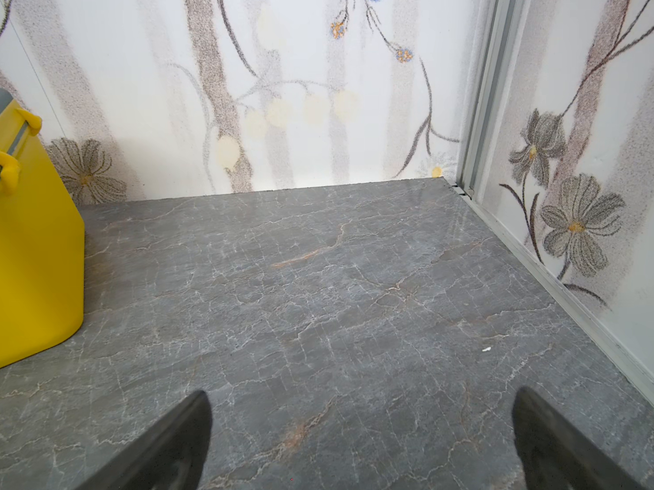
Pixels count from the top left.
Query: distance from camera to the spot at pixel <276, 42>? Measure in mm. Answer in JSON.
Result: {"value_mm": 388}
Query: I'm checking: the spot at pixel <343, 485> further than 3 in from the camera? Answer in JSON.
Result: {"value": true}
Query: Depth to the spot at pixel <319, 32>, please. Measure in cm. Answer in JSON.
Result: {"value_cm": 38.2}
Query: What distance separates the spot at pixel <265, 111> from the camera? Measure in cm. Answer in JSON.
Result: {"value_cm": 42.7}
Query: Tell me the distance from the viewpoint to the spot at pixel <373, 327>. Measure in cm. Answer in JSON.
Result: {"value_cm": 25.8}
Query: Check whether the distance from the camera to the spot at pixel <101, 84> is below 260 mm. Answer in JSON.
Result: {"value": false}
